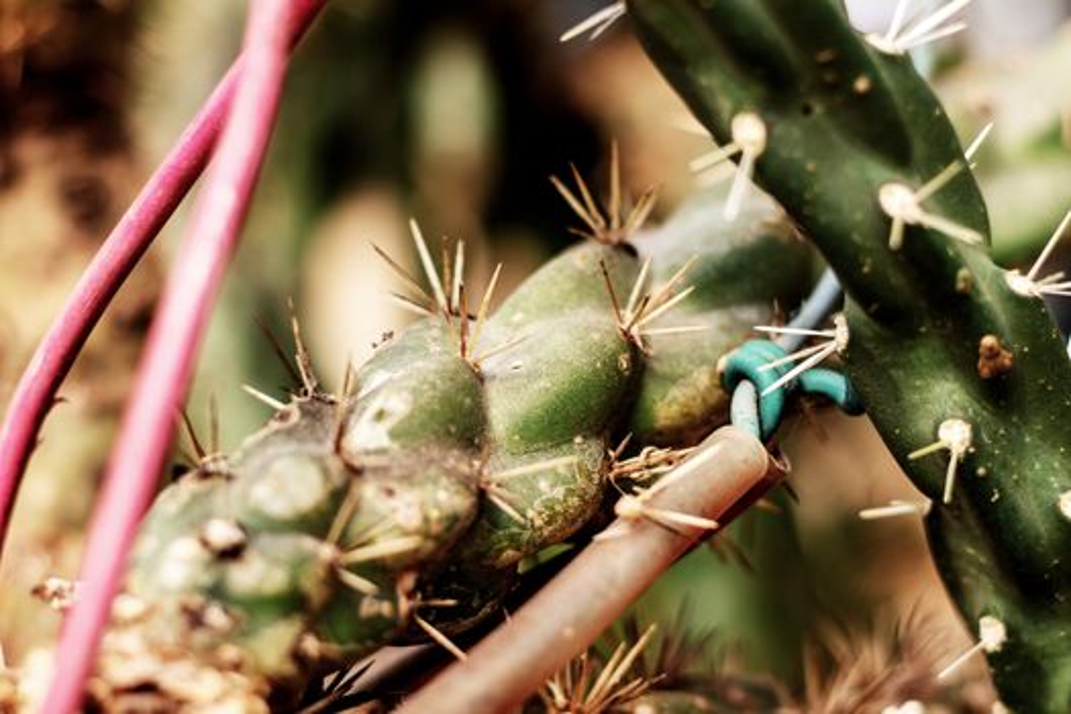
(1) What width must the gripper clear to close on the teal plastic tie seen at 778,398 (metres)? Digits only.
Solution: 0.018
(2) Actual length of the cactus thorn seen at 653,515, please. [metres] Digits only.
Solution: 0.018
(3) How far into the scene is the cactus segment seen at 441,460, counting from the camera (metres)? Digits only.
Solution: 0.358
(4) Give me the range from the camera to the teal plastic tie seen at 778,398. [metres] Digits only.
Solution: 0.402
